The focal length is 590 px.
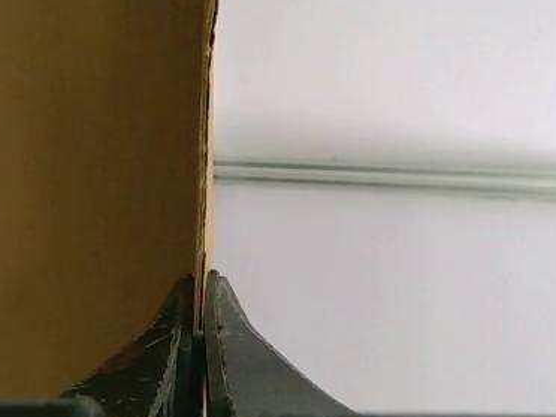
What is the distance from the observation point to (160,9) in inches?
5.96

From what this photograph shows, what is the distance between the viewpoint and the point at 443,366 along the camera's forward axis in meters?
0.652

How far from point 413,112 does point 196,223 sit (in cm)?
63.6

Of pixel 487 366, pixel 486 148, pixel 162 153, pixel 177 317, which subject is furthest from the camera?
pixel 486 148

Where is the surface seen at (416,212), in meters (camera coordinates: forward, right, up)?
(0.798, 0.180, -0.006)

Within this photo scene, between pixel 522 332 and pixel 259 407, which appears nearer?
pixel 259 407

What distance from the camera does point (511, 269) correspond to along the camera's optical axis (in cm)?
72.9

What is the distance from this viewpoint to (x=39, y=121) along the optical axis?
0.156 metres

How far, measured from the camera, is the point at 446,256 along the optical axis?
2.456 ft

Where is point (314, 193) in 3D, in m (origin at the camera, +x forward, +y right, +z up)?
(0.834, 0.049, 0.021)

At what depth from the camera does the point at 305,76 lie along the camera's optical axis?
732 mm

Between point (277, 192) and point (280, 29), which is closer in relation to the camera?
point (280, 29)

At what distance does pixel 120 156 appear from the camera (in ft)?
0.519

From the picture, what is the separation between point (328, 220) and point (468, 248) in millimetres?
178

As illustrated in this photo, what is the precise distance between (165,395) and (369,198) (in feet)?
2.493

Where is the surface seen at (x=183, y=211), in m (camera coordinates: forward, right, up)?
(0.161, -0.026, -0.001)

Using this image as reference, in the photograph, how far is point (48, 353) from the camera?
167mm

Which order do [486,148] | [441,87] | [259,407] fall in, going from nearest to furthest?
[259,407], [441,87], [486,148]

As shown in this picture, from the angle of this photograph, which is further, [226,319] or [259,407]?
[226,319]

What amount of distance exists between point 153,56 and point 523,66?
0.623 metres

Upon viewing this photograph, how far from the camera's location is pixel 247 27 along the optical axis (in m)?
0.687

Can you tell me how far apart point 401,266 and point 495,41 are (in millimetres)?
280
